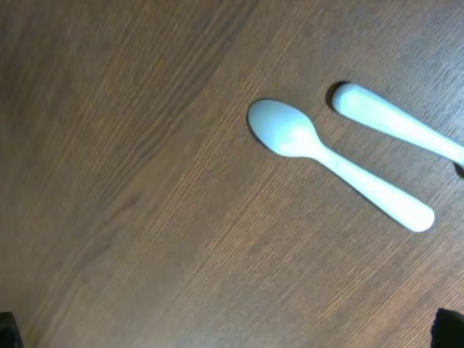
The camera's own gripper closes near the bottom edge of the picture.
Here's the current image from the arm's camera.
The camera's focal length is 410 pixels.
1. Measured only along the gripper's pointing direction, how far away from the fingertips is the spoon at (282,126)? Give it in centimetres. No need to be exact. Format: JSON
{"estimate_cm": 20}
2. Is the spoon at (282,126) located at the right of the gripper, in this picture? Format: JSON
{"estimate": true}
